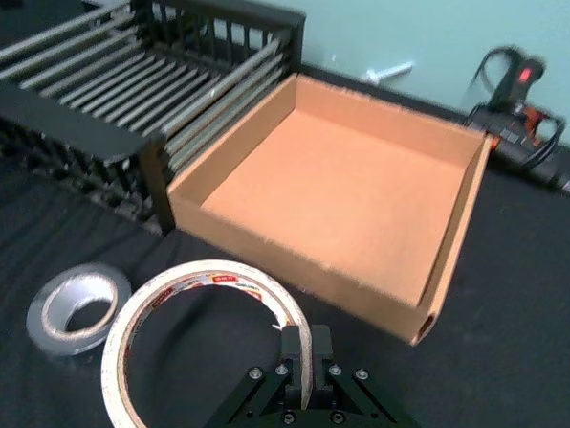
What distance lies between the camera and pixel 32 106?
25.9 cm

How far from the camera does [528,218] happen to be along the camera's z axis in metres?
0.317

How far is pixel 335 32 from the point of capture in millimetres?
460

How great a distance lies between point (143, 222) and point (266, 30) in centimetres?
23.1

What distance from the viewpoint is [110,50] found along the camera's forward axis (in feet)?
1.440

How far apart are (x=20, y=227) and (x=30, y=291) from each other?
66 mm

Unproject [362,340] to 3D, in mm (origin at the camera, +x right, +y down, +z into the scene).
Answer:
(50, 82, 241)

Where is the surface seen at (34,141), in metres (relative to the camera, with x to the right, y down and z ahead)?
(-0.220, -0.064, 0.334)

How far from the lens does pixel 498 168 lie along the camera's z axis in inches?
14.10

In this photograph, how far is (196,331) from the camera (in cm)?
24.3

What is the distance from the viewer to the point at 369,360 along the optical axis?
232 millimetres

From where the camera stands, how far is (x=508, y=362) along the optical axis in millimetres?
233

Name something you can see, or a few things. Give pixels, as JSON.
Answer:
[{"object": "white tape", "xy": [175, 301]}]

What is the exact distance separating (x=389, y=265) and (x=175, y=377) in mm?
166

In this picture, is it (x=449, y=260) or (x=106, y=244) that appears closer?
(x=449, y=260)

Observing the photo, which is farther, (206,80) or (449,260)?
(206,80)

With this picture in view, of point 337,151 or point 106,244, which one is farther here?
point 337,151

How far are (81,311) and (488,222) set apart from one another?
318mm
